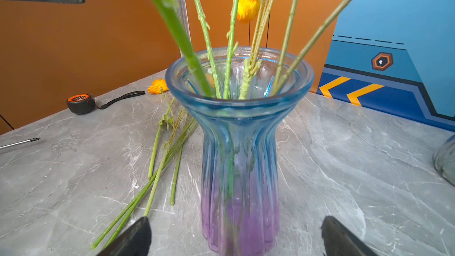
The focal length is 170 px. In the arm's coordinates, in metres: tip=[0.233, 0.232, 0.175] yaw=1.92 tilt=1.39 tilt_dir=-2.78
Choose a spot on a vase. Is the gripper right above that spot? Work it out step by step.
Vase: pixel (239, 193)
Going straight down, the gripper lands: below the picture
Gap right in the picture ≈ 0.005 m
Gap up in the picture ≈ 0.042 m
Picture right, in the arm's axes = (cos(yaw), sin(yaw)) = (cos(1.92), sin(1.92)) = (-0.342, 0.940)
Picture up, in the arm's axes = (-sin(yaw), cos(yaw)) = (-0.940, -0.342)
Move = gap right · picture right + gap up · picture up = 0.005 · (-0.342, 0.940) + 0.042 · (-0.940, -0.342) = (-0.041, -0.010) m
New position = tip + move = (0.233, 0.232) + (-0.041, -0.010) = (0.192, 0.222) m
Distance to move = √((-0.041)² + (-0.010)²) = 0.042 m
Lined up (within 0.02 m)? 0.042 ≥ 0.02, so no
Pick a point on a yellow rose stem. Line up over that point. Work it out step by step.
Yellow rose stem: pixel (230, 49)
Going straight down, the gripper lands: below the picture
Gap right in the picture ≈ -0.001 m
Gap up in the picture ≈ 0.113 m
Picture right, in the arm's axes = (cos(yaw), sin(yaw)) = (cos(1.92), sin(1.92)) = (-0.342, 0.940)
Picture up, in the arm's axes = (-sin(yaw), cos(yaw)) = (-0.940, -0.342)
Move = gap right · picture right + gap up · picture up = -0.001 · (-0.342, 0.940) + 0.113 · (-0.940, -0.342) = (-0.106, -0.040) m
New position = tip + move = (0.233, 0.232) + (-0.106, -0.040) = (0.127, 0.192) m
Distance to move = √((-0.106)² + (-0.040)²) = 0.113 m
Lined up to begin with (within 0.02 m)? 0.113 ≥ 0.02, so no
